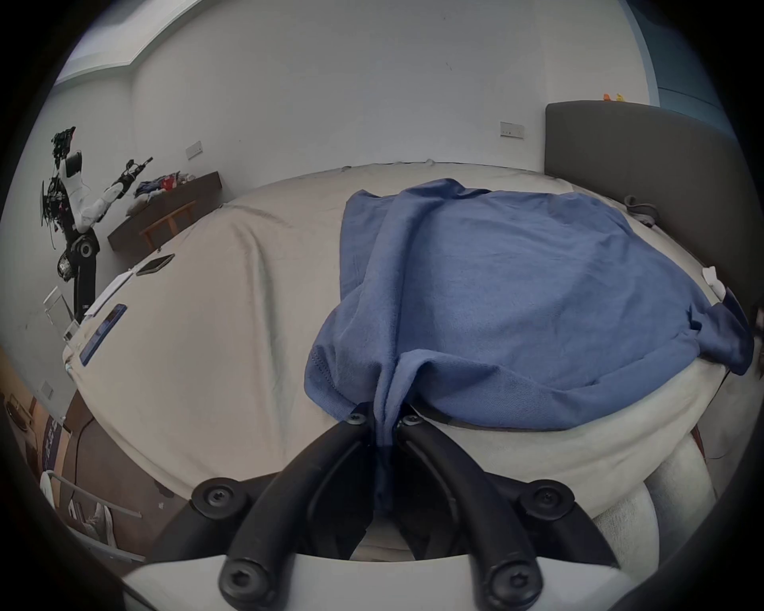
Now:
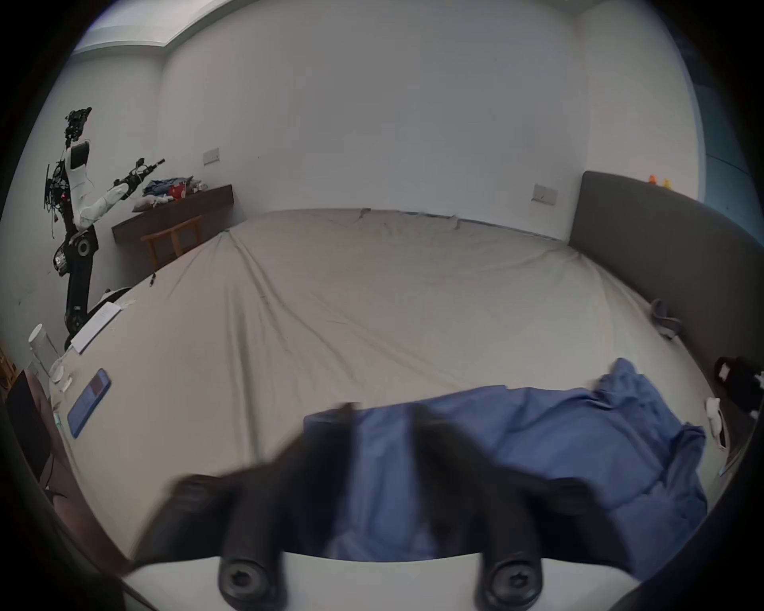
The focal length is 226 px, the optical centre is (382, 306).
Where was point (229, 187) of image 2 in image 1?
[216, 174]
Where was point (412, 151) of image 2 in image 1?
[381, 109]
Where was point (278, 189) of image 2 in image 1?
[263, 165]
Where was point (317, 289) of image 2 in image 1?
[311, 202]
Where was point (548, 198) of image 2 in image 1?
[516, 133]
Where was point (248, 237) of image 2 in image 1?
[243, 201]
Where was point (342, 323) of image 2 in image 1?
[334, 209]
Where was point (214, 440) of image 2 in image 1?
[225, 281]
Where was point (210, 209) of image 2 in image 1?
[201, 195]
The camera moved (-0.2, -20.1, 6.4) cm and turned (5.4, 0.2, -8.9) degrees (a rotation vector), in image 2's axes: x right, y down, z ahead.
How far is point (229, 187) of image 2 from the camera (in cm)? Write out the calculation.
In image 1: (216, 174)
Lens distortion: too large to triangulate
Depth ≈ 117.8 cm
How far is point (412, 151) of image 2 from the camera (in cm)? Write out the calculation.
In image 1: (381, 109)
Lens distortion: too large to triangulate
Depth ≈ 101.5 cm
